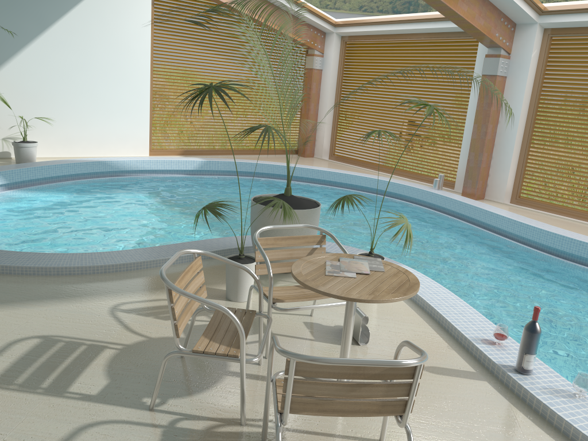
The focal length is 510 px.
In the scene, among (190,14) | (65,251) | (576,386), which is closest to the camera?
(576,386)

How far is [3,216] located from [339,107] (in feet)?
27.2

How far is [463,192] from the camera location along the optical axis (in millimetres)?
9416

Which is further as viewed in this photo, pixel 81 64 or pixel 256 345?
pixel 81 64

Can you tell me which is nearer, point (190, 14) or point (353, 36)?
point (190, 14)

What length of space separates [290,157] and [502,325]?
31.7 ft

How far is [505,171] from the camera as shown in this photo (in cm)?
905

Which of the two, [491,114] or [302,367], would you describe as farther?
[491,114]

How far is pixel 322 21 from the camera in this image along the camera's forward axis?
468 inches

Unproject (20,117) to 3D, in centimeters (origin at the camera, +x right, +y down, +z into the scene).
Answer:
(-468, -176, 871)

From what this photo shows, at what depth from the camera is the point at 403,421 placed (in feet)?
6.83

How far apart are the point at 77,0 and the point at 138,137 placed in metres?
2.74

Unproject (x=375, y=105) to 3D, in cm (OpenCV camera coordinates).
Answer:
(191, -270, 1198)

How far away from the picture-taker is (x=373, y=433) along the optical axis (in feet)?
8.57

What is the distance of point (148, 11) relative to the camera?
10.1 m

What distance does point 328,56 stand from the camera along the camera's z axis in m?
12.4

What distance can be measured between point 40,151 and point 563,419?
9508 millimetres

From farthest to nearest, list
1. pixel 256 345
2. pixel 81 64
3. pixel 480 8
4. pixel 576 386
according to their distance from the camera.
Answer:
pixel 81 64 → pixel 480 8 → pixel 256 345 → pixel 576 386

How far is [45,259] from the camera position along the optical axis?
4.35 meters

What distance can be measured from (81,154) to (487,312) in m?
8.19

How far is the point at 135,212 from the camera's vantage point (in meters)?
7.41

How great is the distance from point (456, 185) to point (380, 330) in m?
6.76

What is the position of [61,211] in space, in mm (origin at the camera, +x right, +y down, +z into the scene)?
(-3256, -133, 7122)
